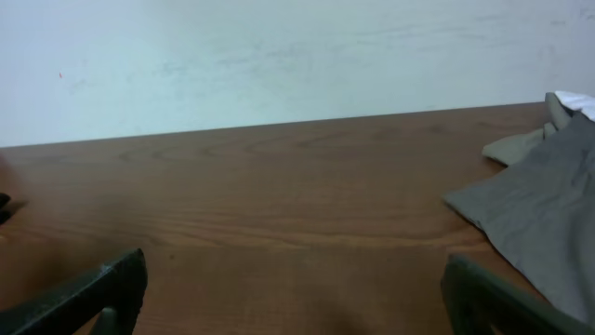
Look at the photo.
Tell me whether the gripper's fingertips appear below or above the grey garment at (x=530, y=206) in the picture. below
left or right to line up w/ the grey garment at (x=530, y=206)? right
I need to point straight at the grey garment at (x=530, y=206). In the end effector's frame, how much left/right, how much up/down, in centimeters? right by 24.5 centimetres / down by 9.6 centimetres
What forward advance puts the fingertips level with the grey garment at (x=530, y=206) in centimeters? 19.6 centimetres
